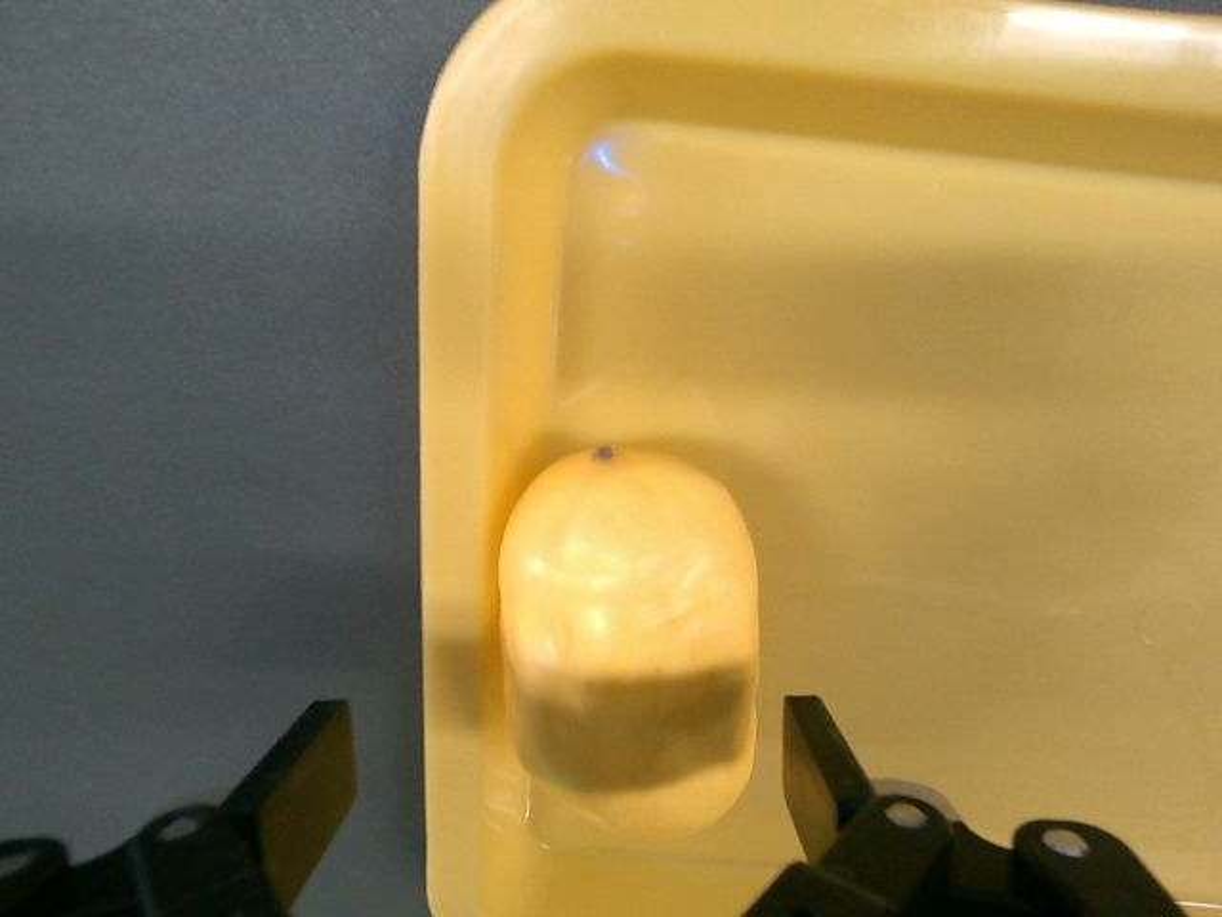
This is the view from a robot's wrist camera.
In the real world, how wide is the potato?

Roughly 5.5 centimetres.

